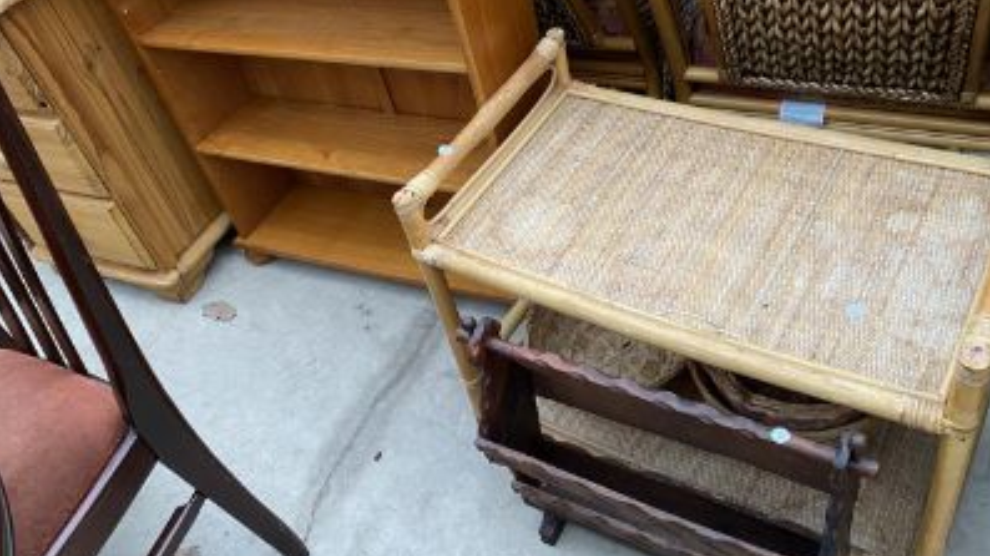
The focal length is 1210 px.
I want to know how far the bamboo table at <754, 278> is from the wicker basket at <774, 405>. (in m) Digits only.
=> 0.29
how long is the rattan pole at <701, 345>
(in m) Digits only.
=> 0.58
